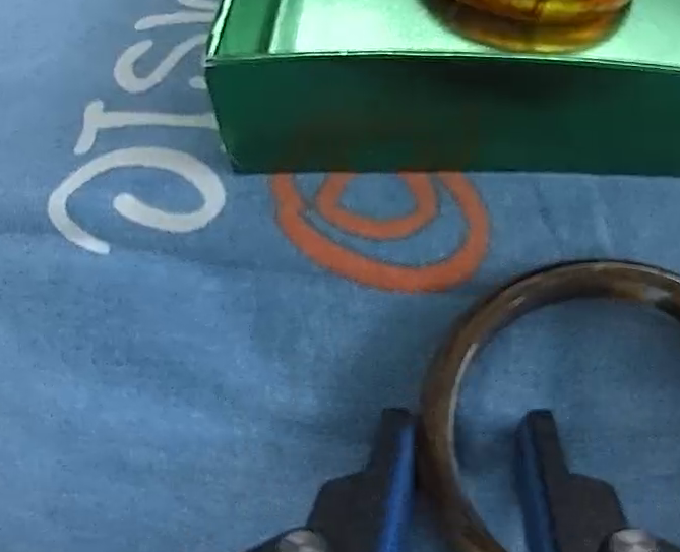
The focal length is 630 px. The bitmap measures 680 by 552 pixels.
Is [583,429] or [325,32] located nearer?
[583,429]

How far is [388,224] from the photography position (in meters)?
0.137

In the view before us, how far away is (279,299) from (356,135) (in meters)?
0.039

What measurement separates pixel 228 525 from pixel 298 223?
2.59 inches

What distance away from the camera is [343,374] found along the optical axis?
0.404 feet

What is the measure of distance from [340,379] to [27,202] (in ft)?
0.318

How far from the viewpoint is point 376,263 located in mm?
133

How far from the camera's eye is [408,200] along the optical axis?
14.0cm

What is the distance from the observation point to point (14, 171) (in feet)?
0.516

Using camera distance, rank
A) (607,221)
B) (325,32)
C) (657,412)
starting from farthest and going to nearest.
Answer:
(325,32) > (607,221) > (657,412)

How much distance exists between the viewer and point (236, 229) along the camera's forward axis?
139 mm

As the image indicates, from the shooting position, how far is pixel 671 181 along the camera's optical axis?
13.7cm

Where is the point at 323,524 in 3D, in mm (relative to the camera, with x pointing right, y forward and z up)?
(-3, 87, -36)

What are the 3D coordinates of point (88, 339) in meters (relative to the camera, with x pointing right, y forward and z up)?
(-0.057, 0.132, -0.014)

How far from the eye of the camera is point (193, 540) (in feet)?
0.365

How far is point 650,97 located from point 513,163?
0.035 metres

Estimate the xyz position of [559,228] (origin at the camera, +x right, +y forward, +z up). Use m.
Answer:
(0.049, 0.133, 0.011)

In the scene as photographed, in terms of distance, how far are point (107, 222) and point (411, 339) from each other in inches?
3.08

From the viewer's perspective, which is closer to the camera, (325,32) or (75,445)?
(75,445)

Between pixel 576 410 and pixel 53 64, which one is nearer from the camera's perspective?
pixel 576 410

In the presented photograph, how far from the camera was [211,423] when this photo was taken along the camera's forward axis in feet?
0.397

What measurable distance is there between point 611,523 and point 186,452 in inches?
3.15

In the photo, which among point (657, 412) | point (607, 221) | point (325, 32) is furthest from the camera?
point (325, 32)
